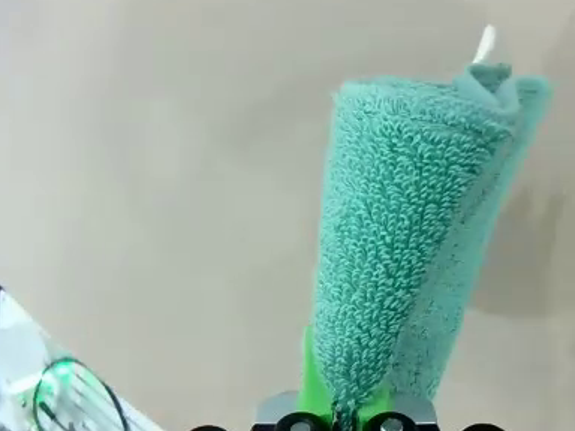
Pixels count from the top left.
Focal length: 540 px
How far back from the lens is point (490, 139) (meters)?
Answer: About 0.104 meters
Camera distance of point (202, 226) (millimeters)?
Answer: About 448 millimeters
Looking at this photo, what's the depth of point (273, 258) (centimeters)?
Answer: About 41.2 centimeters
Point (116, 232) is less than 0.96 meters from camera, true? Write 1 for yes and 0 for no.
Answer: 1
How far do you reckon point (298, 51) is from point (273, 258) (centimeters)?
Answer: About 15.5 centimeters
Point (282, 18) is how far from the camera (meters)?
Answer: About 0.393 meters
